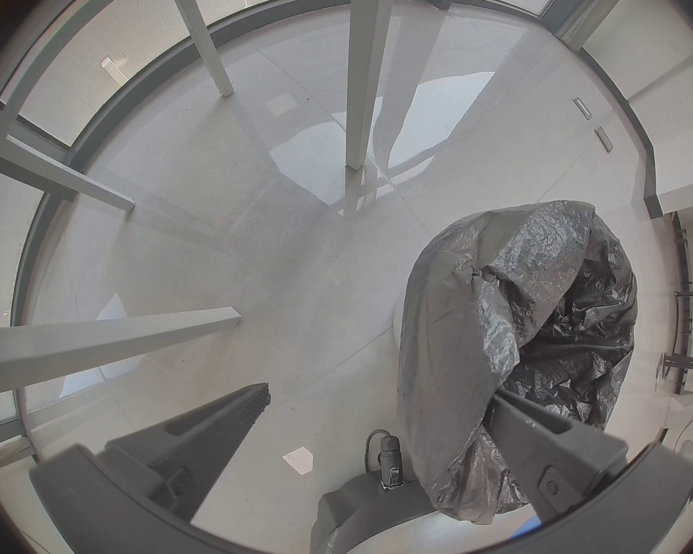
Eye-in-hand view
the spot at pixel (x=258, y=301) depth from viewpoint ... 0.33 meters
depth to the spot at pixel (x=319, y=308) ... 0.33 meters
lens-to-spot at pixel (x=292, y=330) distance ... 0.32 meters
